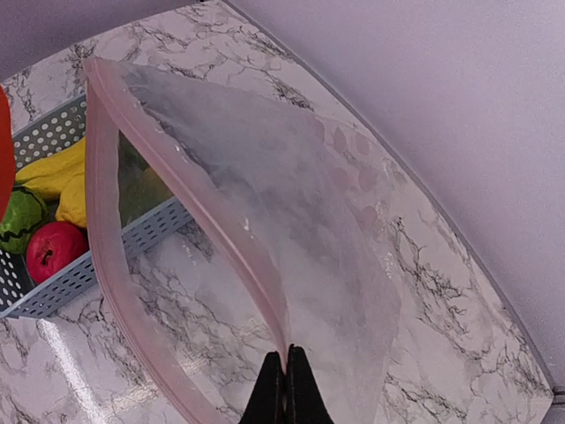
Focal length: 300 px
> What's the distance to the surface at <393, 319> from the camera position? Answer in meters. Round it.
The depth is 0.34 meters.
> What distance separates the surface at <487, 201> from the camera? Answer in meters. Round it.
Maybe 0.37 meters.
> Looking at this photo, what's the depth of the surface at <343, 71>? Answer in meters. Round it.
It's roughly 0.49 meters from the lens.
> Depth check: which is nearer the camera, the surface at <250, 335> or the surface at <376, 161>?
Pretty sure it's the surface at <250, 335>.
